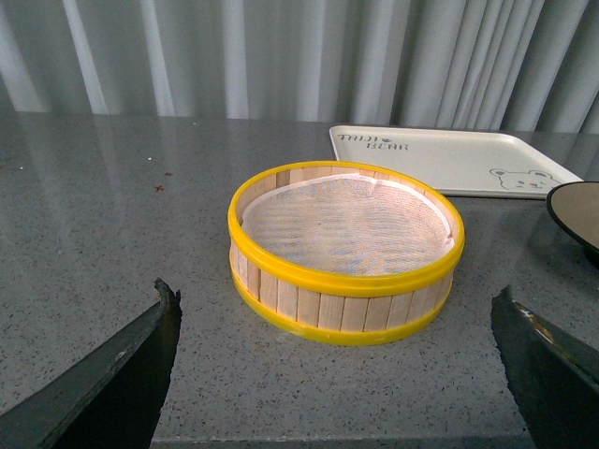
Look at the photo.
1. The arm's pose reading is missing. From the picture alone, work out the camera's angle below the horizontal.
31 degrees
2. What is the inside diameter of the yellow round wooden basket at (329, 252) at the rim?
21.0 centimetres
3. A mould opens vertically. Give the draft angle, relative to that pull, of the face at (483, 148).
89 degrees
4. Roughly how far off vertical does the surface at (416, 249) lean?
85 degrees
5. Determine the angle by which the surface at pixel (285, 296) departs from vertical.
1 degree
